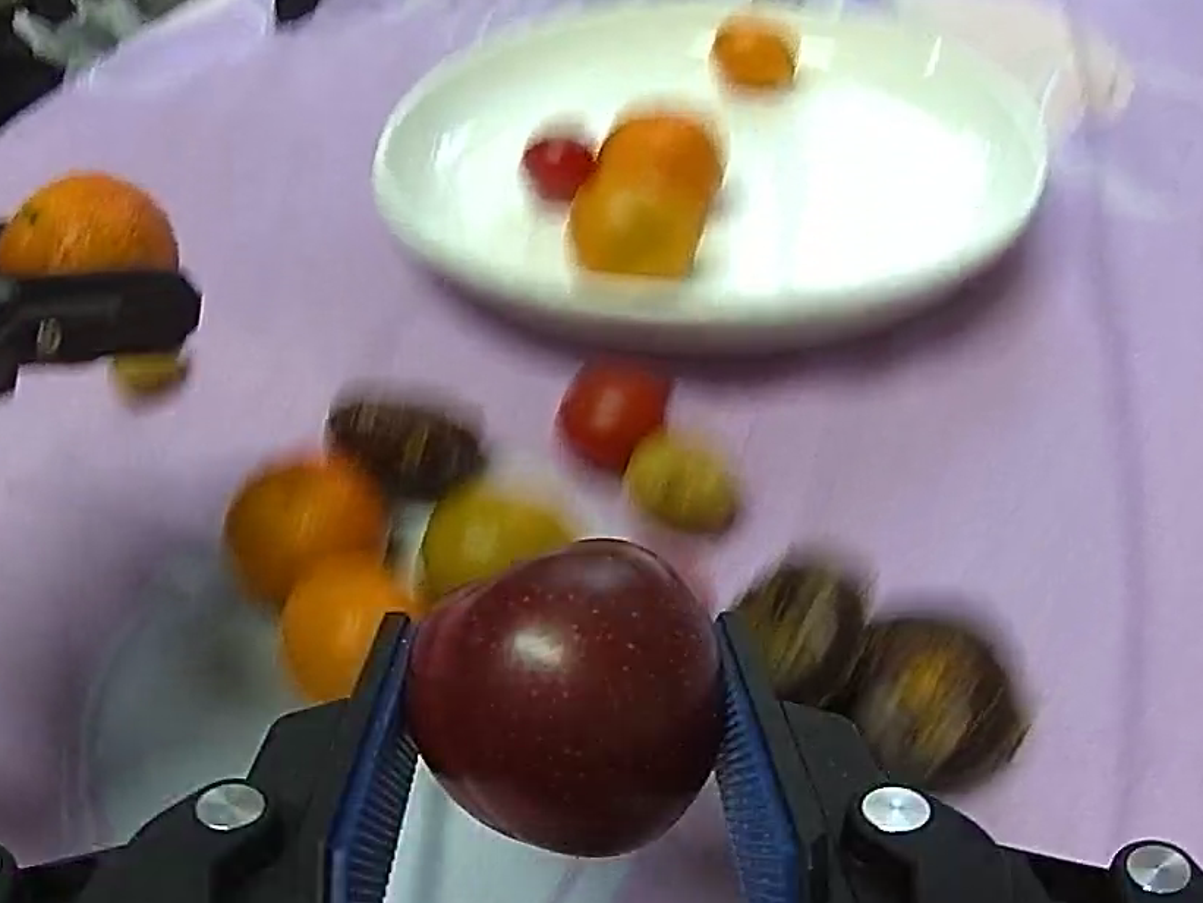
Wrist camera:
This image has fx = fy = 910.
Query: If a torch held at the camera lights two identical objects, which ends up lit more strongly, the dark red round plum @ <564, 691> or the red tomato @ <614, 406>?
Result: The dark red round plum.
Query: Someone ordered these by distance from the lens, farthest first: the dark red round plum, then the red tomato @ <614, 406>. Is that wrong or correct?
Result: Wrong.
